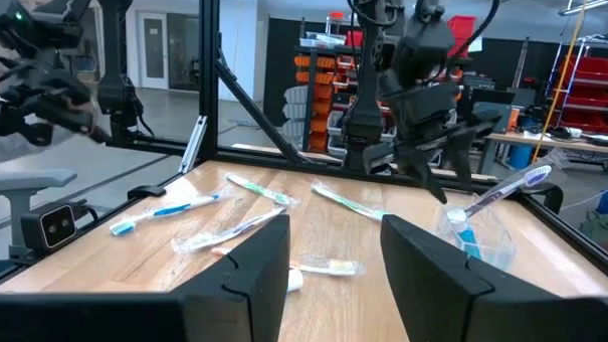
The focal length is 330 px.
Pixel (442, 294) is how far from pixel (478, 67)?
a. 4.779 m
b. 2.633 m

a.

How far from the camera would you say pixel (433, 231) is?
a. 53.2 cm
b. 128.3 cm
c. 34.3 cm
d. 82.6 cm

a.

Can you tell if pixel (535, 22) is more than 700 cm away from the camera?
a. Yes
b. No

b.

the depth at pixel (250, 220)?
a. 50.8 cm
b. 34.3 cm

a.

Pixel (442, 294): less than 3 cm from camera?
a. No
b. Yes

a.

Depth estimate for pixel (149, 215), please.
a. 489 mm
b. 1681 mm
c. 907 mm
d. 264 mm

a.

